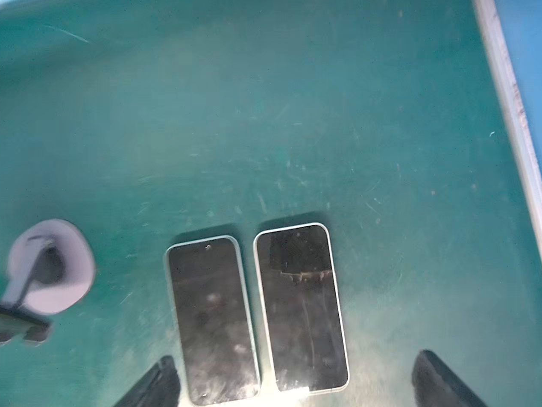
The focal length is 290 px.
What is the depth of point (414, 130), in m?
0.279
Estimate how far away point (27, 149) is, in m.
0.294
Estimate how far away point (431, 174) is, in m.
0.277
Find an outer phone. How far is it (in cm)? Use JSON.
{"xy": [203, 263], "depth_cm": 28.0}
